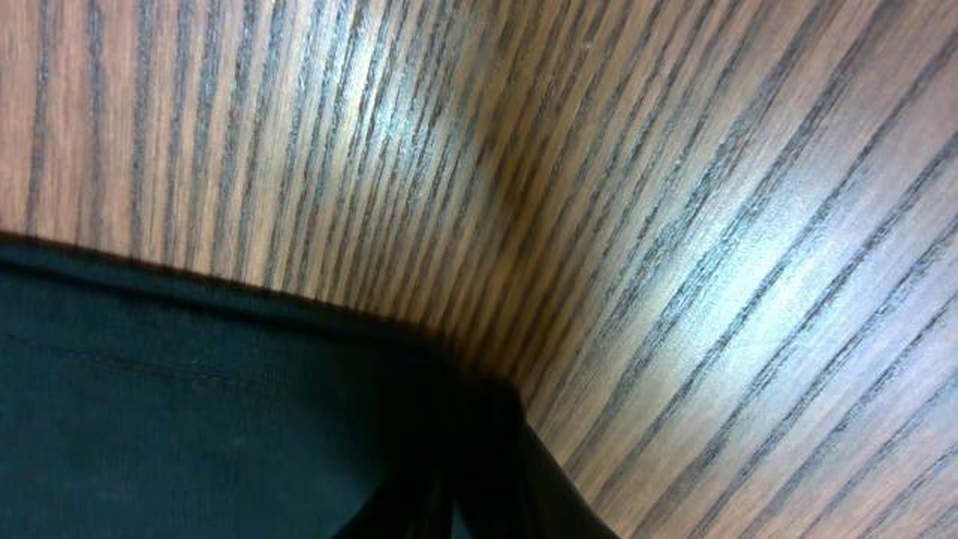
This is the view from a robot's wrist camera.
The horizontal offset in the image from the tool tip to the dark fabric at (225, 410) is 1.9 inches to the left.
